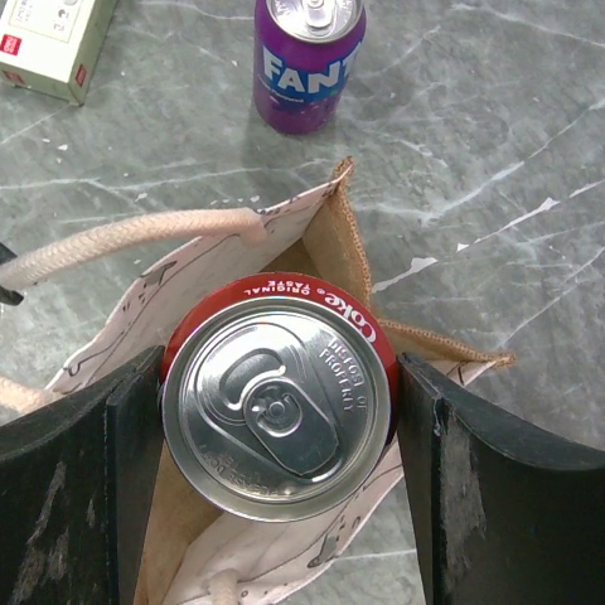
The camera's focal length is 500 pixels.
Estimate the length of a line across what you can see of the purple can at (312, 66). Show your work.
Actual size: about 6.1 cm
Edge pixels: (255, 66), (351, 66)
Size in pixels = 351 - 255 = 96 px
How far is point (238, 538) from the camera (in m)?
0.272
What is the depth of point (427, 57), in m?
0.401
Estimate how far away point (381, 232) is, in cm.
38.3
